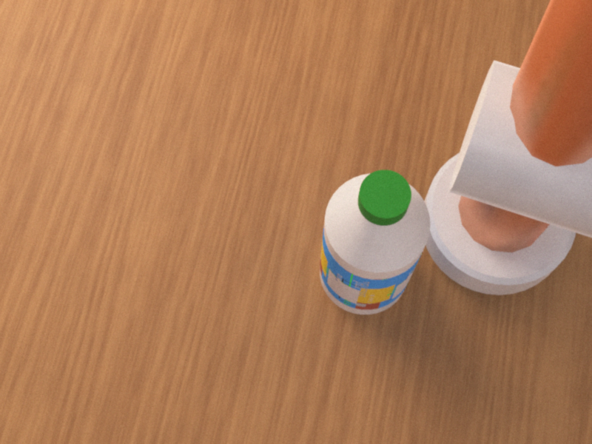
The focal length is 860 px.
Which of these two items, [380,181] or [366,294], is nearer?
[380,181]

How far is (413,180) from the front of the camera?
664 millimetres

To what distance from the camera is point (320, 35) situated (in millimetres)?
708

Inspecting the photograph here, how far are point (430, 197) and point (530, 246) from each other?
0.079 m

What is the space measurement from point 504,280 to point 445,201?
0.070 metres

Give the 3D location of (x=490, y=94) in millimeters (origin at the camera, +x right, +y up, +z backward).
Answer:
(110, 72, -486)

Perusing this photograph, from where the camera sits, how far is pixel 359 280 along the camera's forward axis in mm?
549

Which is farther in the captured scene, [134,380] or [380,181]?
[134,380]

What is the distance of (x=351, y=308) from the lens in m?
0.620

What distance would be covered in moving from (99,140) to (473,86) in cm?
30.3

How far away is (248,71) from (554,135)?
1.001 feet

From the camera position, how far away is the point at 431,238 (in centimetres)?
62.1

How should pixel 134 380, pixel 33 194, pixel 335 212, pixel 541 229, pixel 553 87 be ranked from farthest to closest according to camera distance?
pixel 33 194 → pixel 134 380 → pixel 541 229 → pixel 335 212 → pixel 553 87

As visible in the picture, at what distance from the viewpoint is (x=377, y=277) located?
535 mm

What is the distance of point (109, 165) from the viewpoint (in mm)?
668

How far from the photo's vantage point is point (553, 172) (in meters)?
0.481

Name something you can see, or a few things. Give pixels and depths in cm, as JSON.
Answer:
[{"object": "bottle", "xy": [372, 241], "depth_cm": 51.1}]

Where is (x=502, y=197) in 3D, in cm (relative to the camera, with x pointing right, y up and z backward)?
(12.1, 1.5, -50.3)
